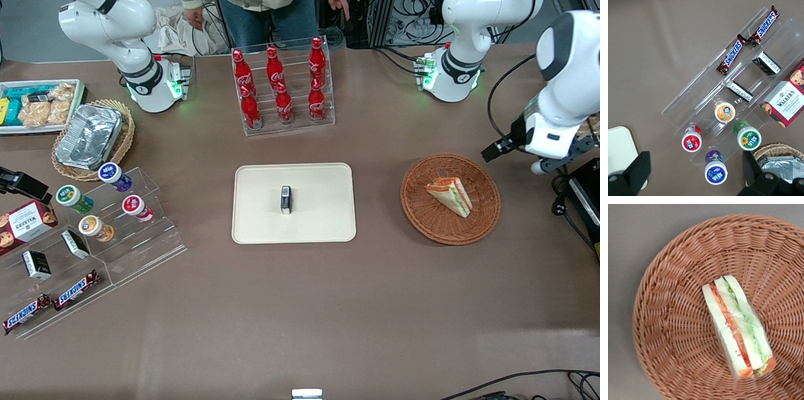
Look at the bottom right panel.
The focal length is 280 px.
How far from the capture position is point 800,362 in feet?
1.346

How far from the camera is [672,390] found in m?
0.395

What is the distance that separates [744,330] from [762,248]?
0.130 m

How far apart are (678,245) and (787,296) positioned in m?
0.165

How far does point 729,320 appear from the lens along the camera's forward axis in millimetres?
337

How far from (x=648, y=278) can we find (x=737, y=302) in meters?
0.118

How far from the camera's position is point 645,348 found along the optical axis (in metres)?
0.382

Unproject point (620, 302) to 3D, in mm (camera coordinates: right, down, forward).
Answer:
(-130, 1, 430)

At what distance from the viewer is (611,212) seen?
41.1 centimetres

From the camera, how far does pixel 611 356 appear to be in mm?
445

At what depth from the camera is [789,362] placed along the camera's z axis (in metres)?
0.409

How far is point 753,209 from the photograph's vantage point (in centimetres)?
39.4

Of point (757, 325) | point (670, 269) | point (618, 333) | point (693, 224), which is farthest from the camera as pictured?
point (618, 333)

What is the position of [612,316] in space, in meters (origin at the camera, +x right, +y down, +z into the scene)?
(-0.145, 0.023, 0.434)

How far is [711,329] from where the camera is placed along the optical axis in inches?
16.13

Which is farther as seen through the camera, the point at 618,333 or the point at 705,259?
the point at 618,333

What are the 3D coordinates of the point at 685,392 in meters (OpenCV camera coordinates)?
(-0.031, 0.136, 0.406)

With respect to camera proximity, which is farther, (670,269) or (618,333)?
(618,333)

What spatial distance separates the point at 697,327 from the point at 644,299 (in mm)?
91

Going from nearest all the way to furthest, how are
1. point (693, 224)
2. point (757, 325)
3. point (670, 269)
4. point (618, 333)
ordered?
point (757, 325)
point (670, 269)
point (693, 224)
point (618, 333)

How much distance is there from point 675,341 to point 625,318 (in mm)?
87

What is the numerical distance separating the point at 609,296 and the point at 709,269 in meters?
0.159
